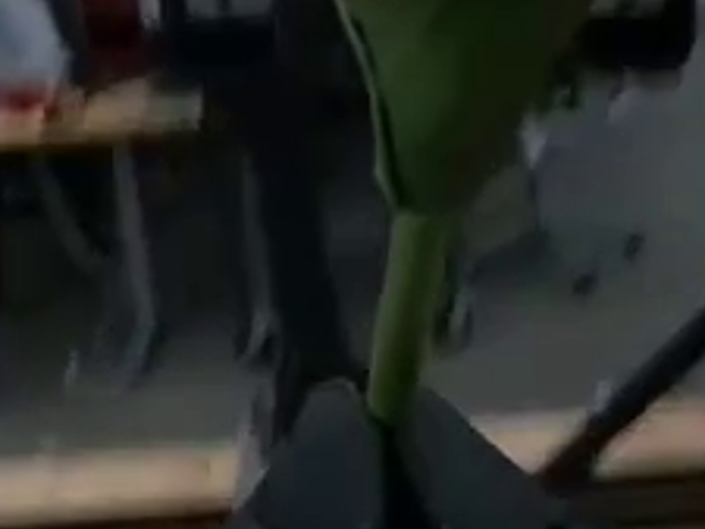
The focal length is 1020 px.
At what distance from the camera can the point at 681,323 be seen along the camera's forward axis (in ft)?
9.652

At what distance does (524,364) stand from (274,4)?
2550 millimetres

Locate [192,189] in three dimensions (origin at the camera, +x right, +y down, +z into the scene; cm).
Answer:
(-62.8, -29.3, 393.5)

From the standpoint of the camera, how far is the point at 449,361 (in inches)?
113.06

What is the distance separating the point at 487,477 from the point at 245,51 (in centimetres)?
31.9

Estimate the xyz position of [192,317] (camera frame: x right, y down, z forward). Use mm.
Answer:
(-519, 172, 3256)

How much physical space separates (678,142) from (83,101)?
107.01 inches

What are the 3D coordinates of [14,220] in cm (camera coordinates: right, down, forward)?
(-123.4, -15.9, 363.1)

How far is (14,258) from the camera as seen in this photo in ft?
11.931

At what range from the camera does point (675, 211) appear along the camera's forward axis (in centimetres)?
379.1

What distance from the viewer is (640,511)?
0.826 meters

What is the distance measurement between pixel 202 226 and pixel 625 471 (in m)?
3.205

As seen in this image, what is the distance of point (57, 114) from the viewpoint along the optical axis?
2.842m

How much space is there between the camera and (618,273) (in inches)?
130.43

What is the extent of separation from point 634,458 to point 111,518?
459mm

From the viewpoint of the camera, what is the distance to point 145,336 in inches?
119.86

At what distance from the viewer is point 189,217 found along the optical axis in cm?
390.9
